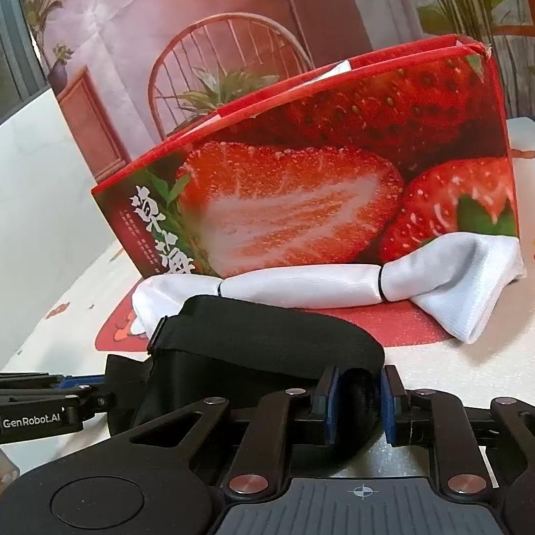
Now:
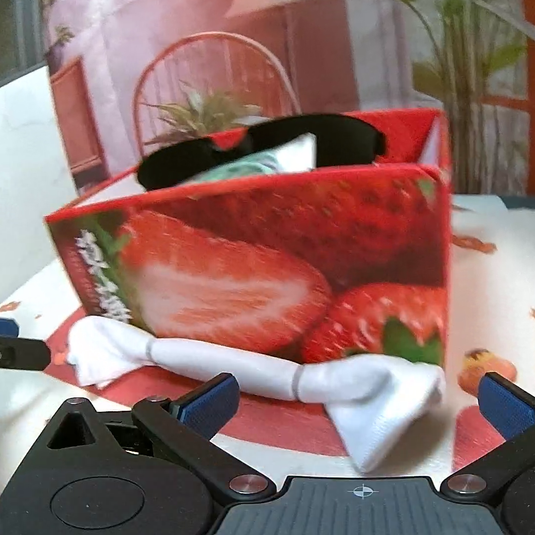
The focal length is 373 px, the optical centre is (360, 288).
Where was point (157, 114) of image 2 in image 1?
[175, 103]
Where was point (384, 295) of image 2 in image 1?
[454, 174]
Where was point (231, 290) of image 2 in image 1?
[301, 203]
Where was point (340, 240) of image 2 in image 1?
[405, 125]
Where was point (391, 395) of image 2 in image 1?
[480, 264]
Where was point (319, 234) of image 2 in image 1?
[384, 124]
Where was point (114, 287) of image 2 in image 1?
[174, 239]
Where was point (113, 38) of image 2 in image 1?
[114, 43]
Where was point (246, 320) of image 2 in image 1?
[319, 232]
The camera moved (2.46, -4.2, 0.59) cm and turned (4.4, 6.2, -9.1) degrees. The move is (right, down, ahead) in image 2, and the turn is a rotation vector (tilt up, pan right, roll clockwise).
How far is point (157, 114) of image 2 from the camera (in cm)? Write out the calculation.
Match in image 1: (175, 103)
Lens distortion: too large to triangulate
Depth by eye ≈ 65.3 cm
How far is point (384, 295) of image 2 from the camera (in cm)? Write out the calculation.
Match in image 1: (454, 174)
Lens distortion: too large to triangulate
Depth by eye ≈ 18.8 cm
